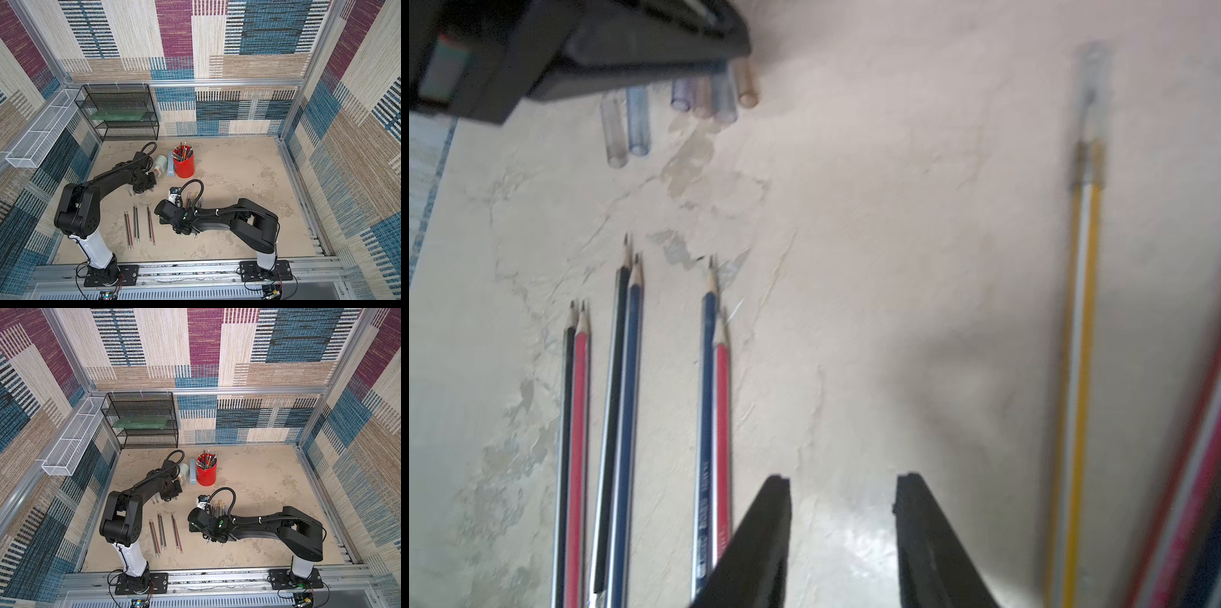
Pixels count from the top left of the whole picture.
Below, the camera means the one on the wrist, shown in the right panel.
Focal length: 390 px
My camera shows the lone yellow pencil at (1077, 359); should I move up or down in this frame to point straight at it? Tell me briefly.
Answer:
Camera frame says up.
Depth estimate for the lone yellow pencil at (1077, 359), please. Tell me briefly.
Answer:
0.12 meters.
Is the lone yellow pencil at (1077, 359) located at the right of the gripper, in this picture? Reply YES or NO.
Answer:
YES
